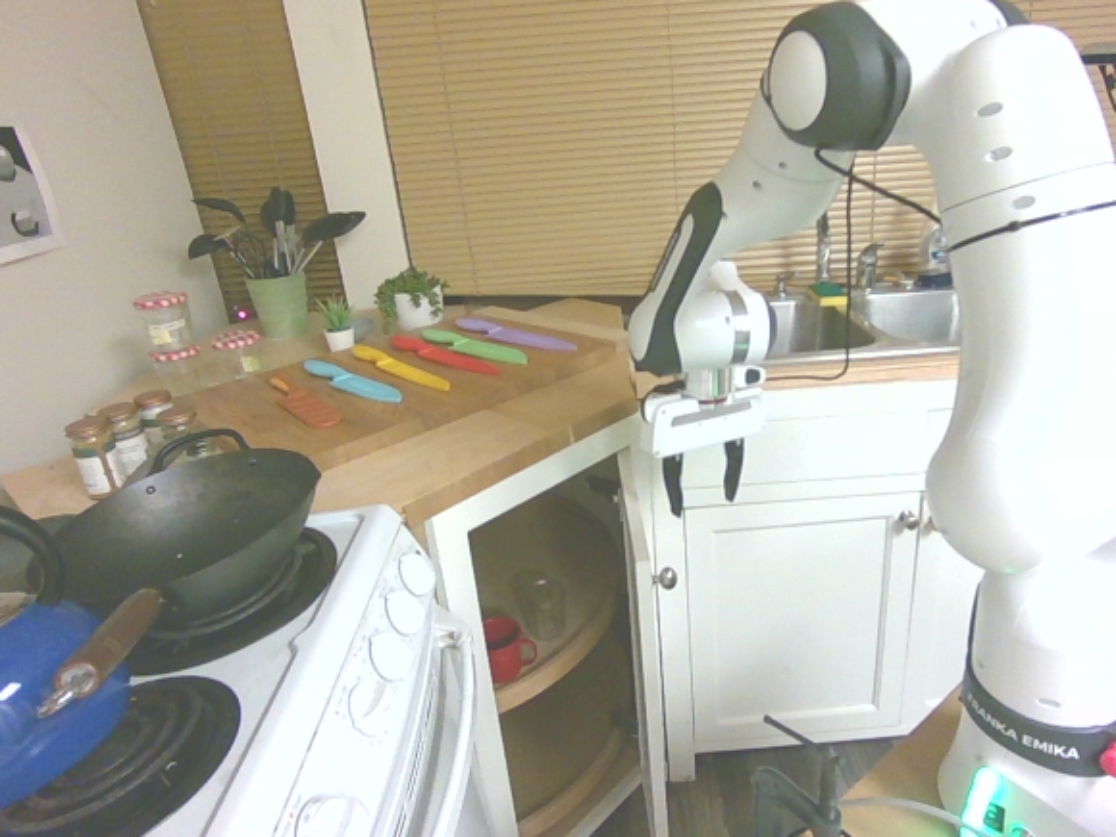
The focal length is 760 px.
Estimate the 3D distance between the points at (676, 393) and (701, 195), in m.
0.323
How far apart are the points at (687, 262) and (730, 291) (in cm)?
14.0
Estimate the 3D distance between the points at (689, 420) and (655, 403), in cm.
5.9
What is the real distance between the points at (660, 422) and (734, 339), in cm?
16.7
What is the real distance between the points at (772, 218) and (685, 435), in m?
0.370
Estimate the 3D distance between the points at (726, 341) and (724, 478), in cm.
28.9
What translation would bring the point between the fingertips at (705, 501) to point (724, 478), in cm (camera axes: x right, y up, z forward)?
3.0, 3.2, 1.7
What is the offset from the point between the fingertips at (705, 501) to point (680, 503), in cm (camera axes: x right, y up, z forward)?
-3.9, 0.2, -3.5
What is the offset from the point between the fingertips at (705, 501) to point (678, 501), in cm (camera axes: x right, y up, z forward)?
-4.1, 0.4, -3.2
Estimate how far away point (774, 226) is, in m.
0.748
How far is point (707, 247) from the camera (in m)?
0.774
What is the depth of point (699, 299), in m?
0.897
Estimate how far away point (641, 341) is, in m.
0.885
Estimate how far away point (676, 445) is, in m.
1.024
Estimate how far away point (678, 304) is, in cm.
83.4
